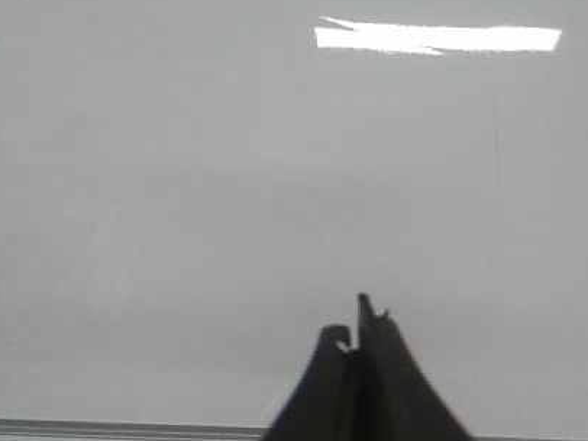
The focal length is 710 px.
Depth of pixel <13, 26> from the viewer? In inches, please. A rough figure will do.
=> 14in.
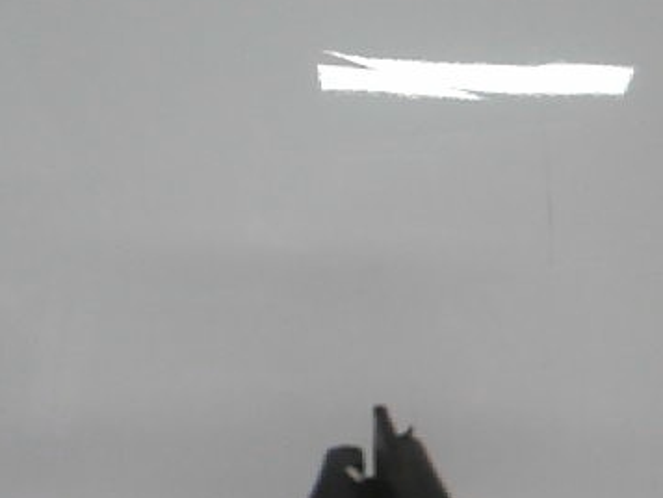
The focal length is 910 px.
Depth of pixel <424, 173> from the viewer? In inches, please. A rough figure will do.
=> 14in.
